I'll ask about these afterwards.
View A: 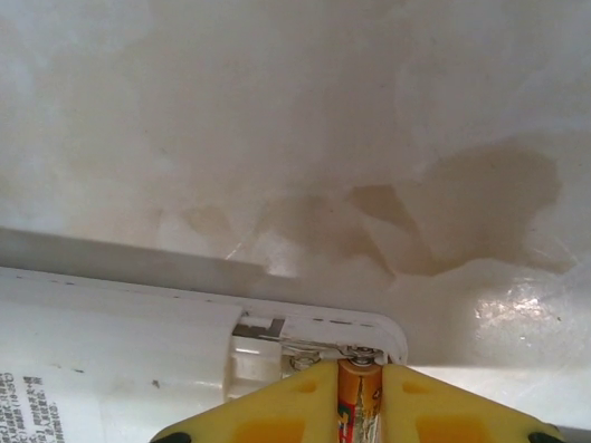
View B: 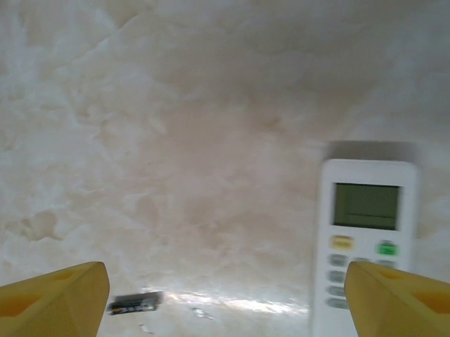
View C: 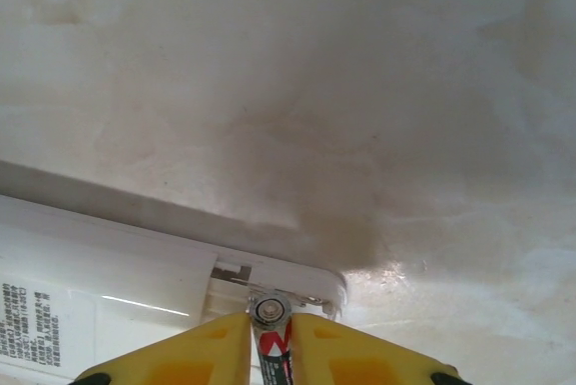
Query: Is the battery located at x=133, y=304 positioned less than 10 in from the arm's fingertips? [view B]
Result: yes
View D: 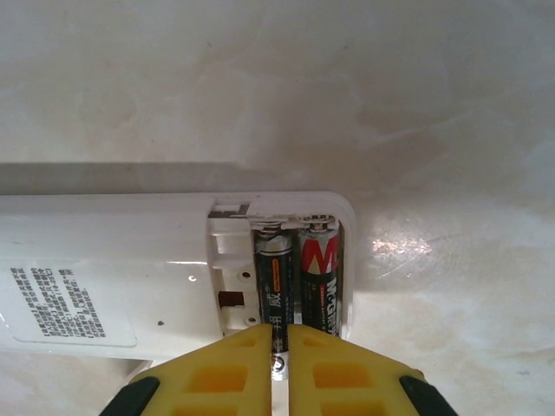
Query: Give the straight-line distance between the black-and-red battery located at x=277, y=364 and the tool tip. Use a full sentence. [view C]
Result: The black-and-red battery located at x=277, y=364 lies roughly 0.4 in from the fingertips.
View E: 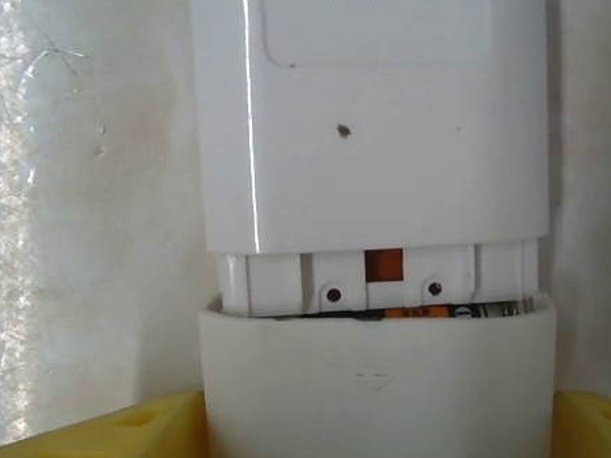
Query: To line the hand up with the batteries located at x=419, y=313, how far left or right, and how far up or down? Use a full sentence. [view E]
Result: To line the gripper up with the batteries located at x=419, y=313, it should move 0.2 in right and 0.9 in up.
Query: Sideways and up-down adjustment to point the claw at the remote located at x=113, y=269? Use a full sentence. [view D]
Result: Aligning the claw with the remote located at x=113, y=269 in the gripper's frame takes 1.7 in left and 0.8 in up.
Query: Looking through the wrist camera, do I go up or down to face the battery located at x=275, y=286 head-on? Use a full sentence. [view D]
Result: To line up on the battery located at x=275, y=286, the camera view shows the gripper should go up.
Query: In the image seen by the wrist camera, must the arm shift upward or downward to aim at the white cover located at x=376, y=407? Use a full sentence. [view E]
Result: To be aimed dead at the white cover located at x=376, y=407, I should move in my camera view up.
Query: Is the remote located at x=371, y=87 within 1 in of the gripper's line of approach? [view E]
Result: no
